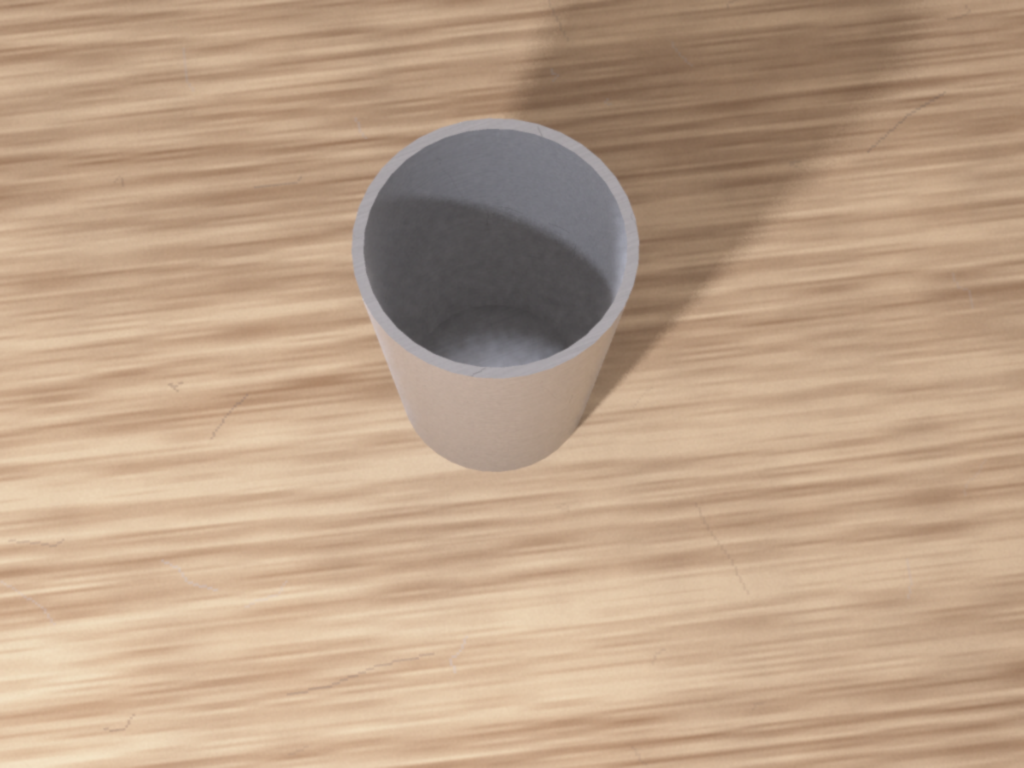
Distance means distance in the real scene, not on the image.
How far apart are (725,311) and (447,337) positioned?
7.7 cm

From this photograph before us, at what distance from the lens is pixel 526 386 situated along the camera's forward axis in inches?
39.53

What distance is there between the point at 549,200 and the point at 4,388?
16.3 cm

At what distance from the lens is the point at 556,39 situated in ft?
3.716

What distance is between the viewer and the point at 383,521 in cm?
107.4

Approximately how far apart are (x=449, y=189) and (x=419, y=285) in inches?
1.47

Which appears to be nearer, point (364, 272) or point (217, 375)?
point (364, 272)

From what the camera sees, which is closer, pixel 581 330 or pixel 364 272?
pixel 364 272

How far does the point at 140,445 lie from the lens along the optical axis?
108.3 centimetres

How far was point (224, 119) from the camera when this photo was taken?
1.122 m

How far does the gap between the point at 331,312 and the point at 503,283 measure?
0.050m

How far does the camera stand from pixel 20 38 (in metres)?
1.132

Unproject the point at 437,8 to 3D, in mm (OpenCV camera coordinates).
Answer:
(-21, -107, 1136)

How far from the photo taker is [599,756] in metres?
1.048

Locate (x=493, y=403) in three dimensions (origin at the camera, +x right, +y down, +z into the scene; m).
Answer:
(-0.005, 0.005, 1.015)

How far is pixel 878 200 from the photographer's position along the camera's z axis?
1.113 meters
